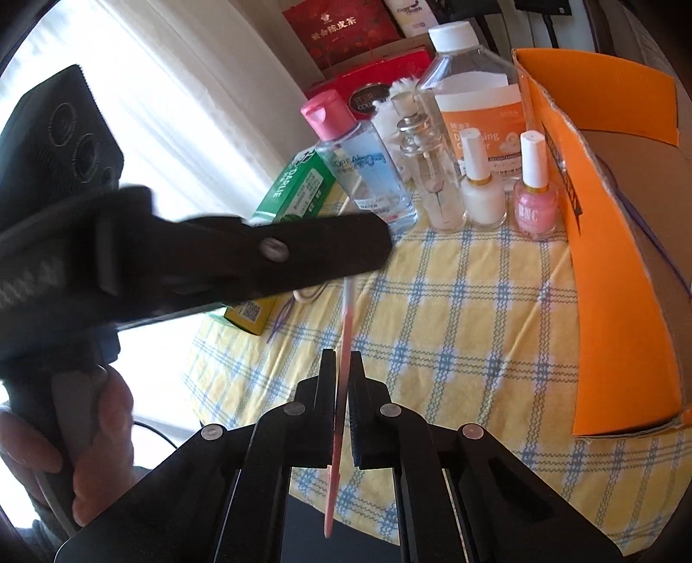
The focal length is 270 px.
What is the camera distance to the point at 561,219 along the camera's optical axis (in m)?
0.137

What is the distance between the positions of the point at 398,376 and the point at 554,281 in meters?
0.115

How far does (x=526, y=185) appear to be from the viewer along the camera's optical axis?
0.400ft

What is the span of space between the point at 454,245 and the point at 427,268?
2.7cm

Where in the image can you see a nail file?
(347, 312)

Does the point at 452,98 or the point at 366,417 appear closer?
the point at 366,417

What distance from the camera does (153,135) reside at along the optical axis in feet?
1.007

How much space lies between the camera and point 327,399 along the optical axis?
0.283 feet

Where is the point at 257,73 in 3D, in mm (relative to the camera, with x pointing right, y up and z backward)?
(-154, 407, -368)

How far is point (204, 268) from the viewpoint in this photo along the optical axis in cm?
4.5

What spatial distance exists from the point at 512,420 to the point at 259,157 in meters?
0.457

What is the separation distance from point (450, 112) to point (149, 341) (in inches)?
24.30

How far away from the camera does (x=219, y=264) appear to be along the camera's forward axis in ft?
0.157

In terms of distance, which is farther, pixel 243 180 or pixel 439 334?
pixel 243 180

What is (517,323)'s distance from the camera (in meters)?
0.127

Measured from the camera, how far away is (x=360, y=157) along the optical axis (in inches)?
6.29

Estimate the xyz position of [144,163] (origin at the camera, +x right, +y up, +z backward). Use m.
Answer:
(-0.342, 0.219, -0.338)

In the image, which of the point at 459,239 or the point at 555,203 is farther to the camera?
the point at 459,239
